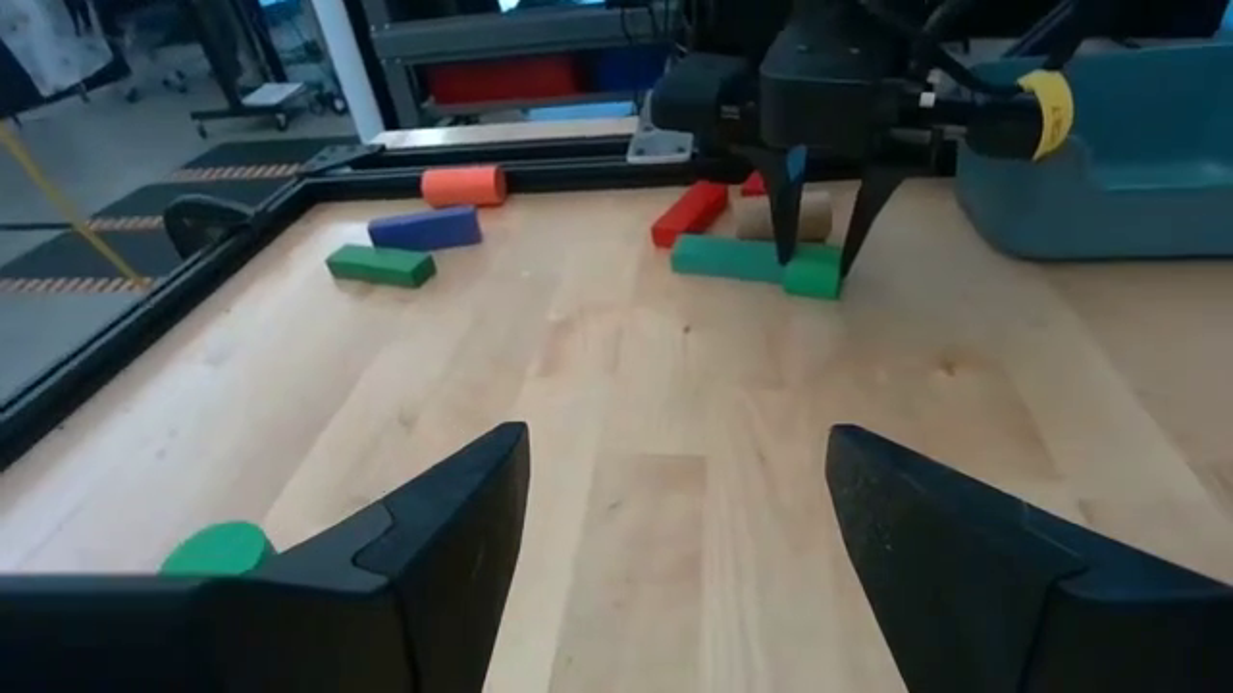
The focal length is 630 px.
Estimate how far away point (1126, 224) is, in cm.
33.4
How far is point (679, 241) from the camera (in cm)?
39.7
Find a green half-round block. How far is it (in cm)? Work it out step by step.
Position in the image: (228, 547)
Edges: (178, 548), (272, 548)
Apparent span = 272 − 178 = 94 px
Real span ≈ 2.9 cm
Distance = focal length × real span ÷ apparent span = 630 × 2.9 ÷ 94 = 19.4 cm
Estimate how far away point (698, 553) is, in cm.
23.4
